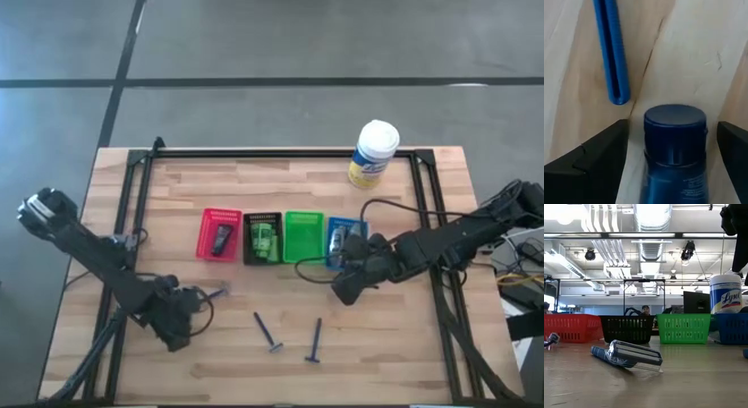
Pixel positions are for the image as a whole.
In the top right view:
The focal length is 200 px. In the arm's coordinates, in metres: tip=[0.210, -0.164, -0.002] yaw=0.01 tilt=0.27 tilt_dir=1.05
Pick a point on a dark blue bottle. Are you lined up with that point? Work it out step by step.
Dark blue bottle: at (676, 148)
Spot straight below the gripper: (673, 128)
Gap right in the picture ≈ -0.005 m
Gap up in the picture ≈ -0.002 m
Picture right, in the arm's axes = (cos(yaw), sin(yaw)) = (cos(0.01), sin(0.01)) = (1.000, 0.010)
Picture up, in the arm's axes = (-sin(yaw), cos(yaw)) = (-0.010, 1.000)
Move = gap right × picture right + gap up × picture up = -0.005 × (1.000, 0.010) + (-0.002) × (-0.010, 1.000) = (-0.005, -0.002) m
Goal = tip + move = (0.210, -0.164) + (-0.005, -0.002) = (0.205, -0.166) m
Distance to move = √((-0.005)² + (-0.002)²) = 0.005 m
Lined up (within 0.02 m)? 0.005 < 0.02, so yes
